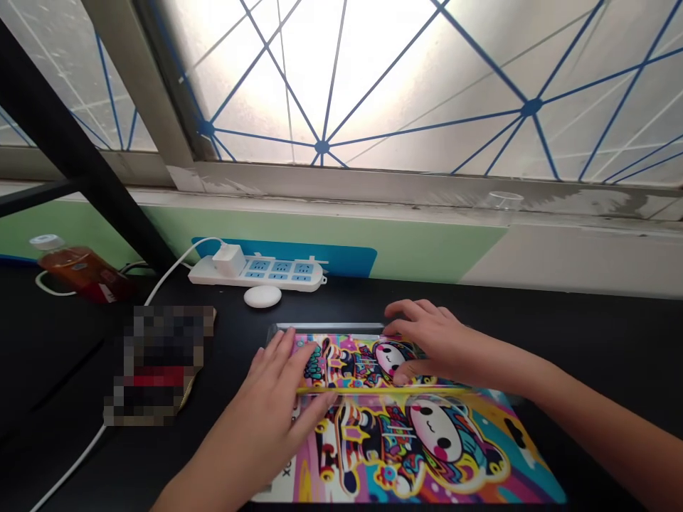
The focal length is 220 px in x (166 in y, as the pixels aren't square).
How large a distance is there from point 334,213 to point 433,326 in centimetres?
24.3

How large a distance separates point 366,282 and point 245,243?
0.855 ft

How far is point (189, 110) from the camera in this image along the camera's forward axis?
288mm

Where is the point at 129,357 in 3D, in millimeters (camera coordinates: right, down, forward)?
(-235, 149, 230)

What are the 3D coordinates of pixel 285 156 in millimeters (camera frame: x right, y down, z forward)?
(-88, -209, 345)

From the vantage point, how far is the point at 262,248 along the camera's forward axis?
0.42 meters

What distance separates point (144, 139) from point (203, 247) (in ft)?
0.85

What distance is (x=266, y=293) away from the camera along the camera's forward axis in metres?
0.37

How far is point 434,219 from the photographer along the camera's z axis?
0.37 metres

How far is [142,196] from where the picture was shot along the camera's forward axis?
1.183 feet

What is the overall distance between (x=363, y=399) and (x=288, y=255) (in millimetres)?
308

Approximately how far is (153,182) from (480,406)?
68.6cm

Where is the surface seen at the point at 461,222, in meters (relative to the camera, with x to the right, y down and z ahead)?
(0.188, -0.070, 0.373)

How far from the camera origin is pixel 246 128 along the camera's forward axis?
1.008 ft

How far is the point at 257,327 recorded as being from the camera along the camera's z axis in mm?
350

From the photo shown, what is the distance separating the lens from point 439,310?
0.962 ft

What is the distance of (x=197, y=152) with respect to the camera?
1.094 ft
